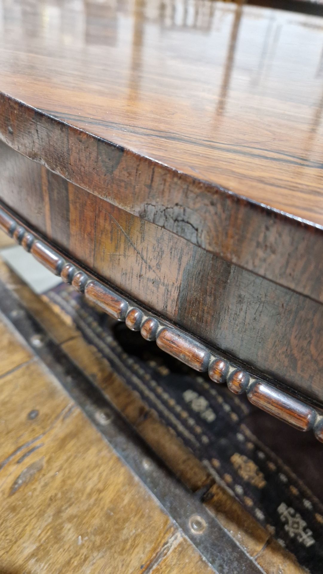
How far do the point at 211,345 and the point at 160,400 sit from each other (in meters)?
0.32

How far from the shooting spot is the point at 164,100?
0.96 ft

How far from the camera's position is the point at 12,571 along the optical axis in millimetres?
357

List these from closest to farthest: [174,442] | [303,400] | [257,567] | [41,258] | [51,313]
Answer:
1. [303,400]
2. [41,258]
3. [257,567]
4. [174,442]
5. [51,313]

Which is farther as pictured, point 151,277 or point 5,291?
point 5,291

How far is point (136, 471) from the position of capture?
44 cm

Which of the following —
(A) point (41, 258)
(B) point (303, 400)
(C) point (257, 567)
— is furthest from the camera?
(C) point (257, 567)

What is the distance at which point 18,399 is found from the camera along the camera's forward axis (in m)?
0.51

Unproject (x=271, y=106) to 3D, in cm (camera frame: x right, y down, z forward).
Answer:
(9, -15, 32)

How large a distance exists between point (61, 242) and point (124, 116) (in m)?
0.10

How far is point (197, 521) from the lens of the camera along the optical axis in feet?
1.32

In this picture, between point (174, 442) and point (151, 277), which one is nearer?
point (151, 277)

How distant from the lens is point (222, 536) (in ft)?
1.29

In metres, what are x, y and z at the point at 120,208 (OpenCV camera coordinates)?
(-0.02, -0.04, 0.22)

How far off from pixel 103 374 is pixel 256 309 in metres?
0.39

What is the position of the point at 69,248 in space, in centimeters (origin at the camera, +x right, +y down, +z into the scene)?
(-6, -3, 28)

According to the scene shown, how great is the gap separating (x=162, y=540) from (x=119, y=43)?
1.79 ft

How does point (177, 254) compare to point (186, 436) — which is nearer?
point (177, 254)

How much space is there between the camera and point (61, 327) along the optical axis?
0.63 m

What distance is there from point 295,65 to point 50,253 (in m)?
0.43

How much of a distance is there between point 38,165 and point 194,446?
1.19 feet

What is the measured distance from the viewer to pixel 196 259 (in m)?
0.21

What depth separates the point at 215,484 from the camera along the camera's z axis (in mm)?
444
